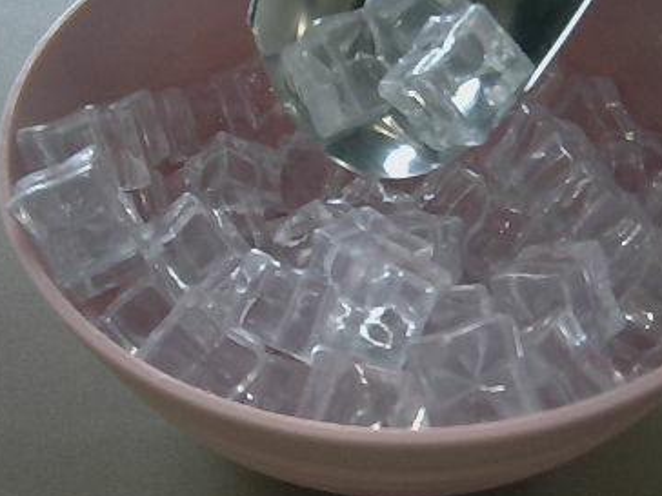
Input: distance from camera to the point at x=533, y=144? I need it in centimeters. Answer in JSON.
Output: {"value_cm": 24.9}
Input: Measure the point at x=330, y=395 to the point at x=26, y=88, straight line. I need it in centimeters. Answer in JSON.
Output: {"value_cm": 10.9}
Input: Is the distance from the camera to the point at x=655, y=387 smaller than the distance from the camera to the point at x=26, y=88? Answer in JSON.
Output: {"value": true}
